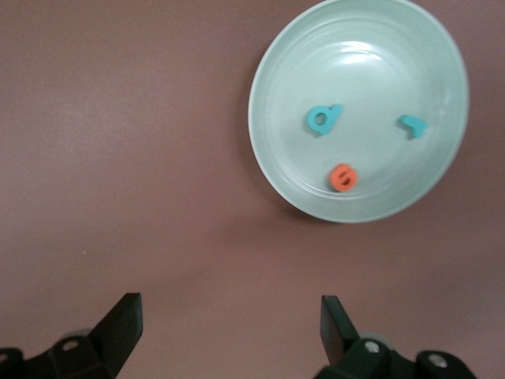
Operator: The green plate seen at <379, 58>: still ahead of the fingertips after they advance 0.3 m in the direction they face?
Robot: Nope
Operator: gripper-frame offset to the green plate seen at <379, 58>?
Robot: Right by 128 mm, then up by 167 mm, then forward by 135 mm
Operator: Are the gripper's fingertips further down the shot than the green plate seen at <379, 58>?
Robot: Yep
